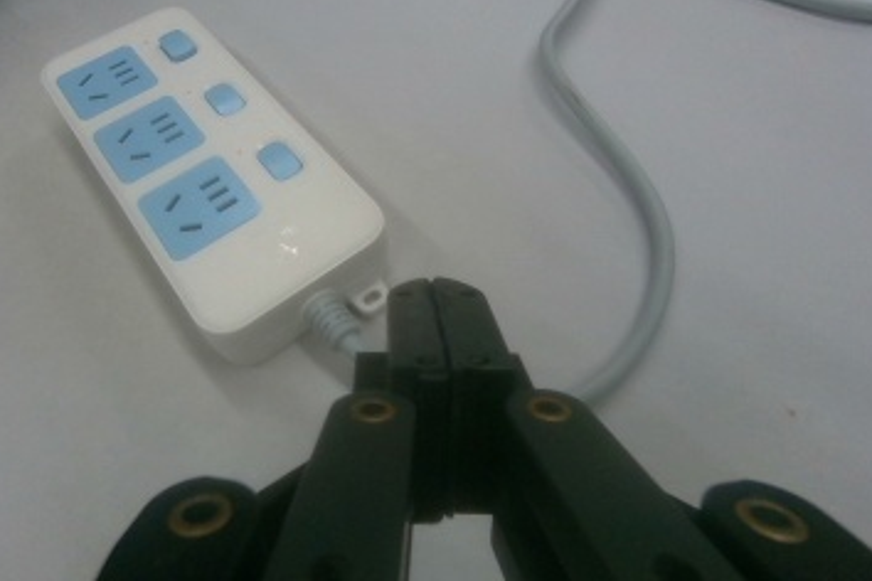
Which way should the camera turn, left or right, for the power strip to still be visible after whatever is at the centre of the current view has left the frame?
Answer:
left
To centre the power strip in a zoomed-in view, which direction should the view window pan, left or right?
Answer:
left
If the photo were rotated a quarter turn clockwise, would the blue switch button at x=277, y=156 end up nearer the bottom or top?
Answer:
top
